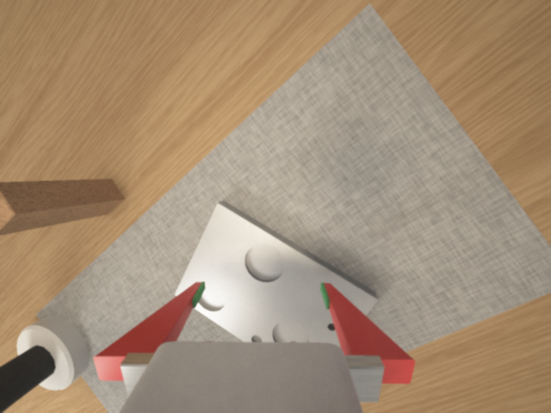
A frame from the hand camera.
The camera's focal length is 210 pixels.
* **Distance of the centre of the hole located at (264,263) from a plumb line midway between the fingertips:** 8 millimeters
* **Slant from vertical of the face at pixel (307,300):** 90°
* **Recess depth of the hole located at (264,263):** 4 millimeters
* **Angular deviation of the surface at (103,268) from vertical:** 90°
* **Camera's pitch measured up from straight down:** 16°
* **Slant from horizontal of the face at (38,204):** 90°
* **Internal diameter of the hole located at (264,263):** 35 millimeters
